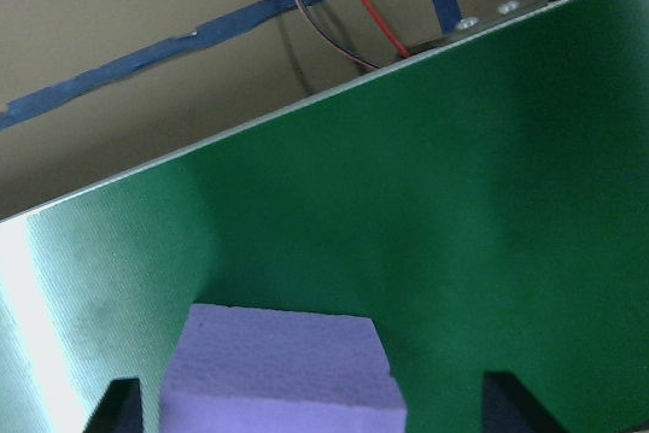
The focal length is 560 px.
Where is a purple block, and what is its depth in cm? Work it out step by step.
Pixel: (273, 392)
Opposite edges: (162, 388), (398, 388)
Size in the image = 398 − 162 = 236 px
Physical size ≈ 6.5 cm
Distance = focal length × physical size ÷ size in the image = 560 × 6.5 ÷ 236 = 15.4 cm
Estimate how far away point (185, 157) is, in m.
0.177
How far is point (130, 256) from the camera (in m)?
0.181
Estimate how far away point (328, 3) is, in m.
0.241
